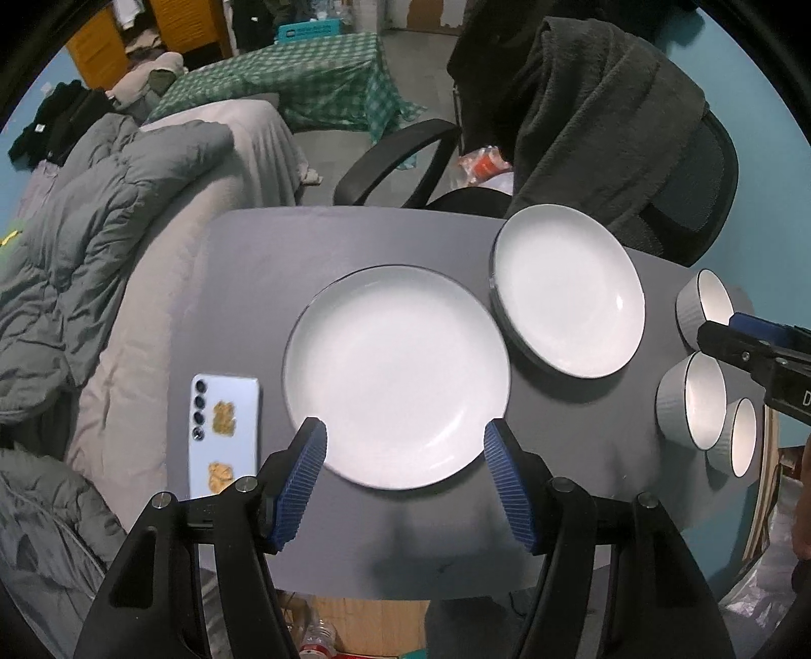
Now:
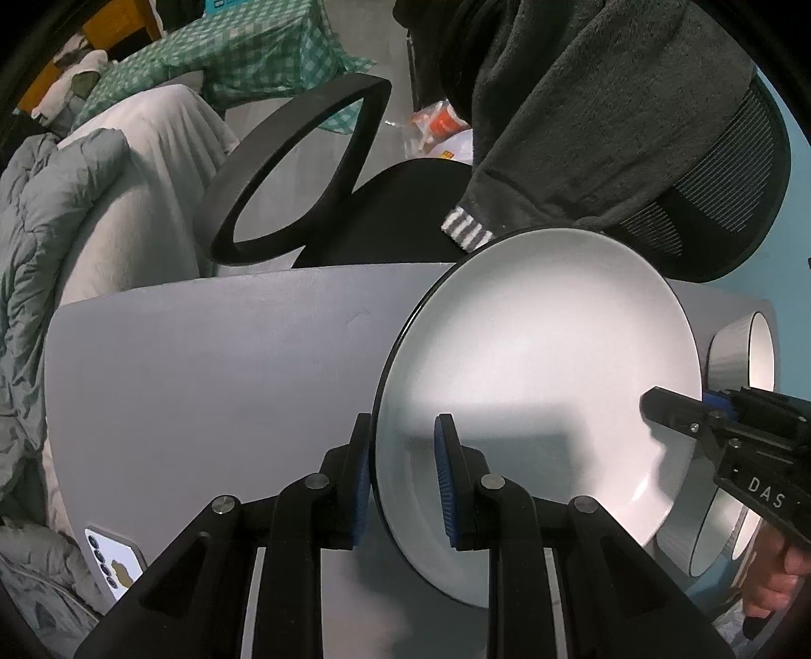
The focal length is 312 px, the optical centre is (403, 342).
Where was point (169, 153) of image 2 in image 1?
[259, 157]
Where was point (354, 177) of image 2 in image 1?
[429, 194]
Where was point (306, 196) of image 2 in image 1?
hidden
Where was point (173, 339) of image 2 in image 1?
[355, 233]
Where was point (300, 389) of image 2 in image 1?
[437, 264]
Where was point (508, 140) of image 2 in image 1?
[538, 175]
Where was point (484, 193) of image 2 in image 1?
hidden
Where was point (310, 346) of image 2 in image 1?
[443, 245]
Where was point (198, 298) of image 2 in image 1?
[375, 216]
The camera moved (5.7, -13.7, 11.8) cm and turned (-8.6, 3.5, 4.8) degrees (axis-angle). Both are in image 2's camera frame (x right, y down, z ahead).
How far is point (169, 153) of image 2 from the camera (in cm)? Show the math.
Match in image 1: (259, 157)
Lens distortion: too large to triangulate
Depth by eye ≈ 46.9 cm
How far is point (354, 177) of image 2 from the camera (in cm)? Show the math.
Match in image 1: (429, 194)
Lens distortion: too large to triangulate
Depth by eye ≈ 37.5 cm
